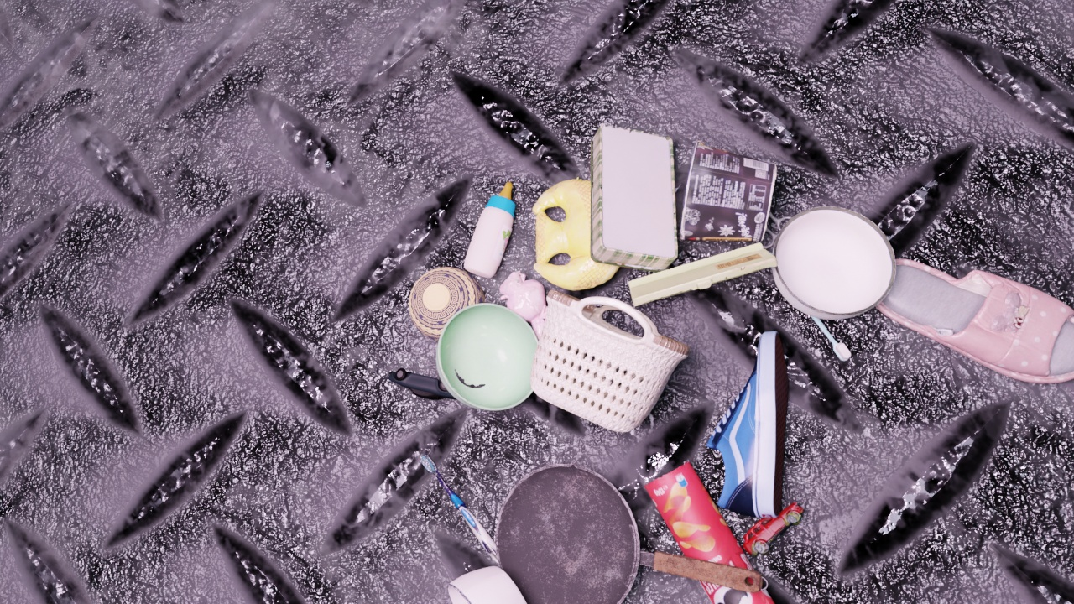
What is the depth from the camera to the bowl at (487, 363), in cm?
107.0
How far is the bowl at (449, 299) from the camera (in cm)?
112.0
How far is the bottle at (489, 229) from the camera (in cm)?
113.4
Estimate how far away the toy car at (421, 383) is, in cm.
110.7
